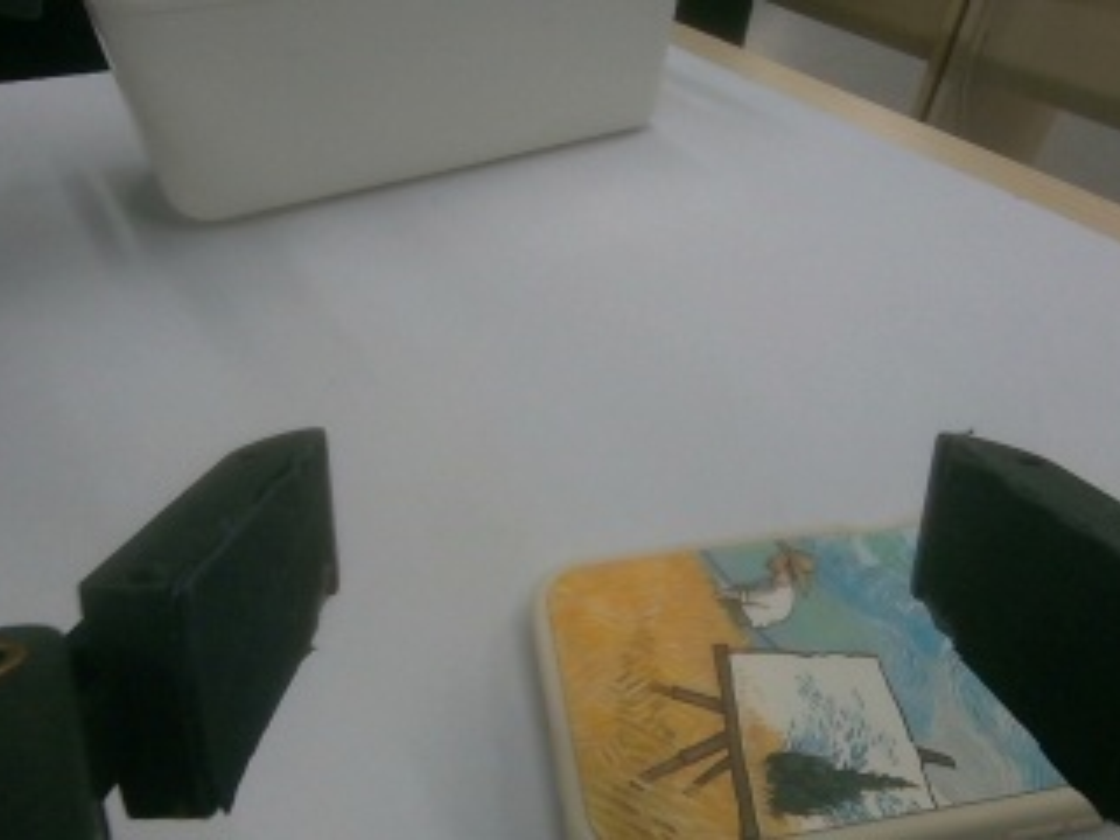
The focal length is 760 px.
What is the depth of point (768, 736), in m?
0.167
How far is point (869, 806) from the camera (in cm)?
15.8
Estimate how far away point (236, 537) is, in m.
0.073
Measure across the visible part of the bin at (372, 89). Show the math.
True size: about 25.8 cm
Opposite edges: (131, 110), (652, 110)
Size in pixels = 652 - 131 = 521 px
